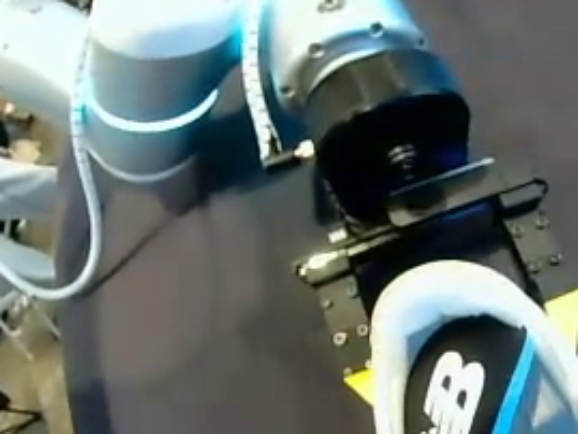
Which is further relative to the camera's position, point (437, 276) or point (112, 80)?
point (112, 80)

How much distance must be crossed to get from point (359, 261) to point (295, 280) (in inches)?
3.46

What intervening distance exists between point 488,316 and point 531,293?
72 mm

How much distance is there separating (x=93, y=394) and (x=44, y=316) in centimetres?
187.6

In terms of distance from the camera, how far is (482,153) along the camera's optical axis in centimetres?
27.9

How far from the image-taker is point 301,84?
258 mm

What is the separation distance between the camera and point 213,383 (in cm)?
31.0

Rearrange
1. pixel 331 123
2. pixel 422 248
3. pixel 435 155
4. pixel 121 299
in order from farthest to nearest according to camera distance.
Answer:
1. pixel 121 299
2. pixel 422 248
3. pixel 435 155
4. pixel 331 123

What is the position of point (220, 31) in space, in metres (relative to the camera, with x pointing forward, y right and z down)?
(0.274, -0.049, -0.121)

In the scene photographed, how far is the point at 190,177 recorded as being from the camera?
42.6 centimetres

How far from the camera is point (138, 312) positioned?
1.272 feet

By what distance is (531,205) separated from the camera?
205 millimetres

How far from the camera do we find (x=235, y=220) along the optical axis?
366 mm

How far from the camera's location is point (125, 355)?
0.376 metres

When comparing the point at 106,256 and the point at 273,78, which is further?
the point at 106,256

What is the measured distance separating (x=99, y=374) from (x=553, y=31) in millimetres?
490

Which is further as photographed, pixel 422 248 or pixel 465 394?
pixel 422 248

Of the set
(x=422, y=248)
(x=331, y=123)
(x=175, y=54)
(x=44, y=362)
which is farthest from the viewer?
(x=44, y=362)

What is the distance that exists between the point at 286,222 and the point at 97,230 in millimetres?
182

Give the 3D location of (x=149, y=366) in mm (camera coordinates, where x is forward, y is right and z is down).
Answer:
(354, -121, 115)

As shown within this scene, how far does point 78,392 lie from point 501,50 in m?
0.484

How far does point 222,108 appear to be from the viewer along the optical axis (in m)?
0.450

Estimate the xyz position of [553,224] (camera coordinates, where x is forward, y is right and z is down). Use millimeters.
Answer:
(234, 152, -2)
